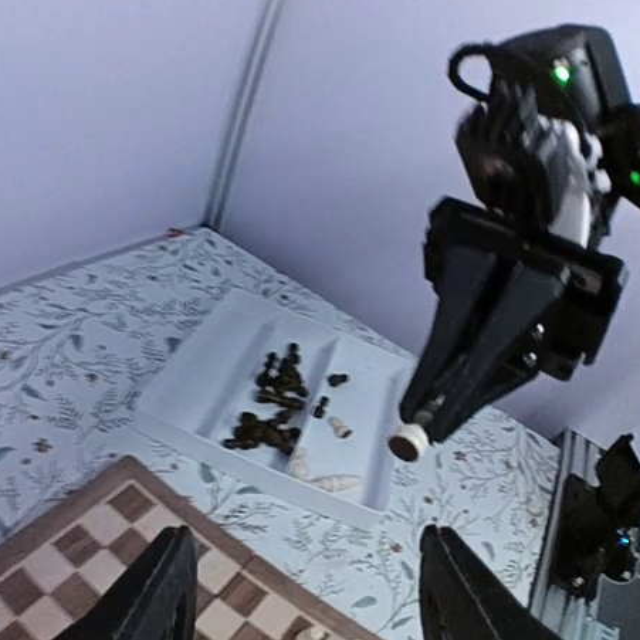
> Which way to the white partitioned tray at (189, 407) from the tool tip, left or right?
left
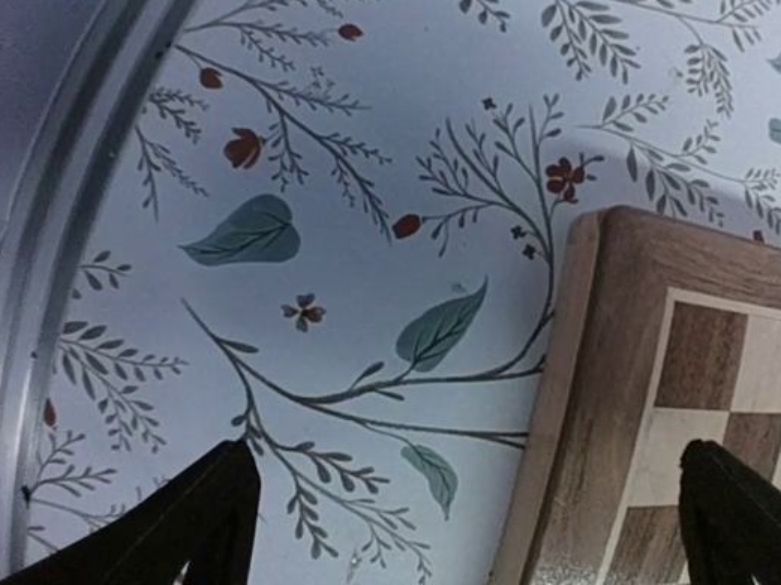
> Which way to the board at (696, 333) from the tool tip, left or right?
right
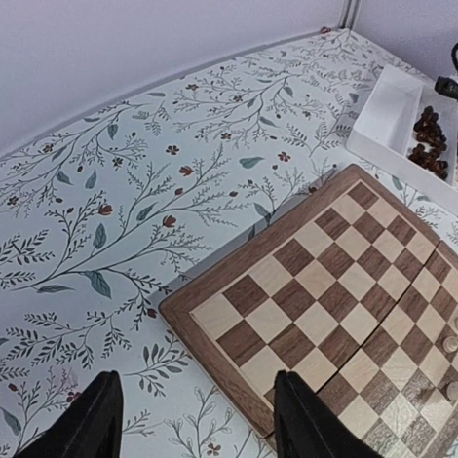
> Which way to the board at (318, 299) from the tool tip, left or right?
right
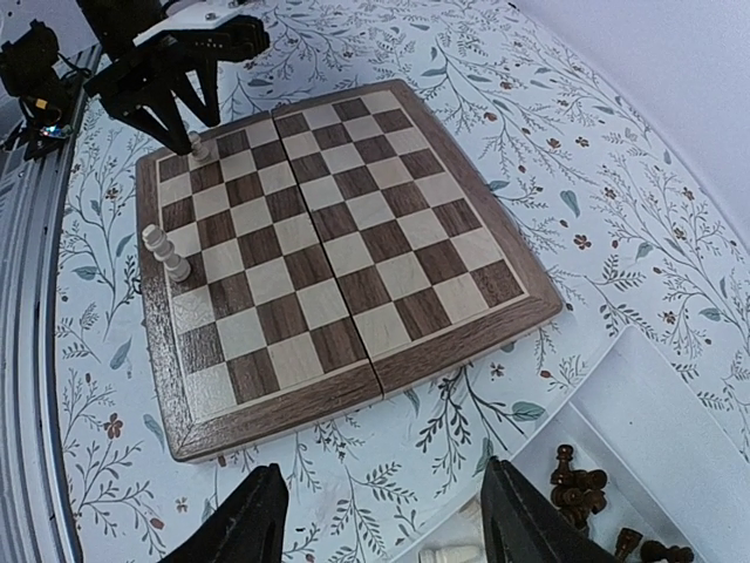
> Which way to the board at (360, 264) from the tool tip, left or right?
left
